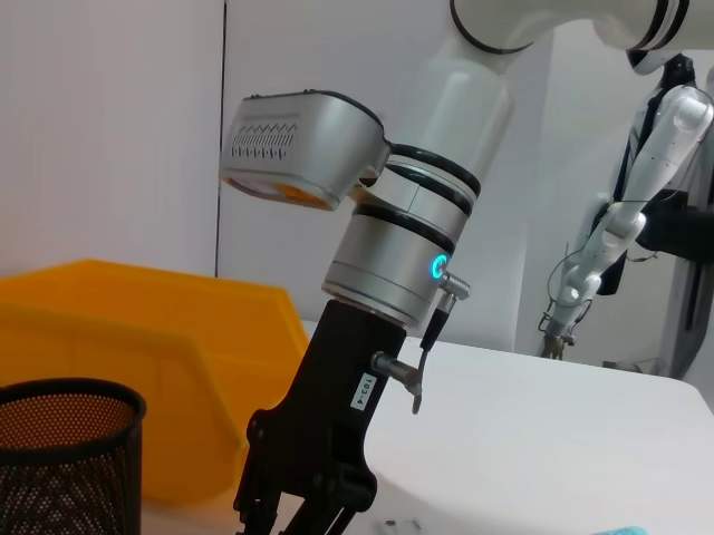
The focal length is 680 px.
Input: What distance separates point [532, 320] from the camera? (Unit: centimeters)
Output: roughly 239.6cm
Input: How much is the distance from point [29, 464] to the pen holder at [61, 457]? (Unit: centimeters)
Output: roughly 1.2cm
